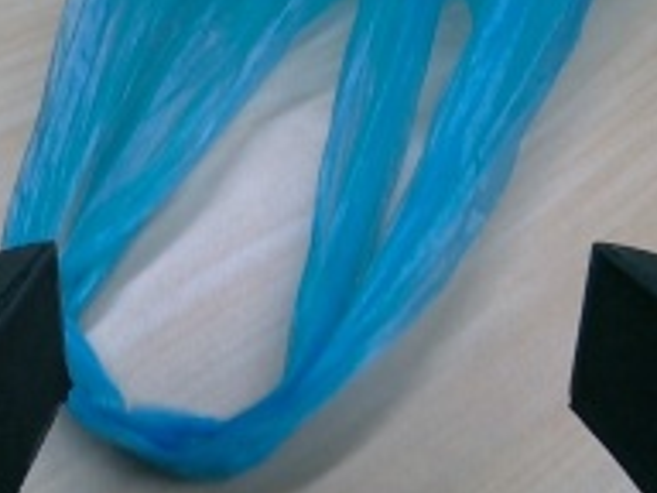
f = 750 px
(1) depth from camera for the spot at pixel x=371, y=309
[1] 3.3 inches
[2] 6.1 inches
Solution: 2
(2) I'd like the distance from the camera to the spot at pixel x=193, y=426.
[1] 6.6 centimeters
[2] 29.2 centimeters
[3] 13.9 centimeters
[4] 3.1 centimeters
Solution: 3
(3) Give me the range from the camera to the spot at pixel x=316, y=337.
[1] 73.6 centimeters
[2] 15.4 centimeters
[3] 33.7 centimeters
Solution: 2
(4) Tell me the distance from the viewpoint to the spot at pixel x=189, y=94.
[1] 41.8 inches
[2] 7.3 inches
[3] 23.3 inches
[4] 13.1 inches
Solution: 2
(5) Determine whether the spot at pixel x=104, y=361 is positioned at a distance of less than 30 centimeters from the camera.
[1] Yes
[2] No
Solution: 1
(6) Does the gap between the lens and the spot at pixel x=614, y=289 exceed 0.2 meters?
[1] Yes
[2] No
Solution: 2
